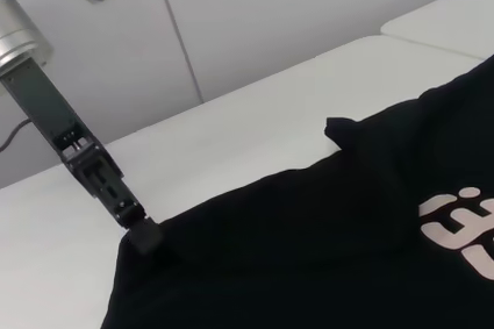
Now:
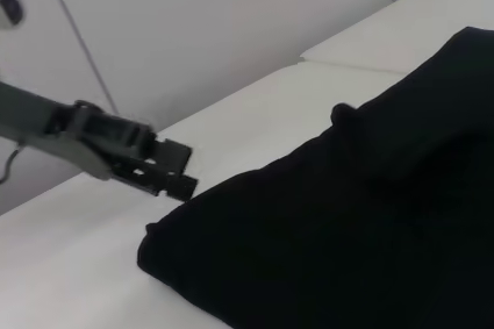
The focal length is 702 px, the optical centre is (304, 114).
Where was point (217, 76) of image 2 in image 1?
[292, 40]
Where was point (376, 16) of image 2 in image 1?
out of view
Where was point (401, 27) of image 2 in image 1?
[485, 10]
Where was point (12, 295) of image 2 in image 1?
[83, 238]
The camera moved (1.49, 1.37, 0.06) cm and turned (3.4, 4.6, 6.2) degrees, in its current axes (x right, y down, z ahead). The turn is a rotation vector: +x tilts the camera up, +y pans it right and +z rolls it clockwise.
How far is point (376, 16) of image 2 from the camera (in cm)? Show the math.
In image 1: out of view, so can't triangulate
Depth by eye ≈ 90.2 cm
